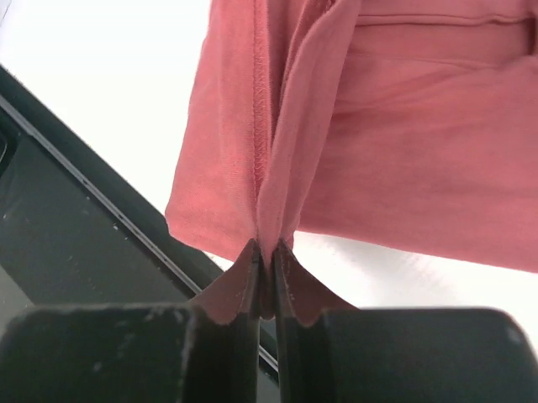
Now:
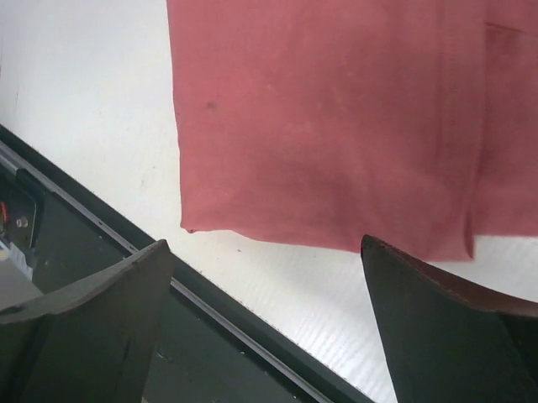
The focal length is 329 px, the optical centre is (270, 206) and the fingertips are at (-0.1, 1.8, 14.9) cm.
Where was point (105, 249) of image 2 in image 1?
[90, 213]
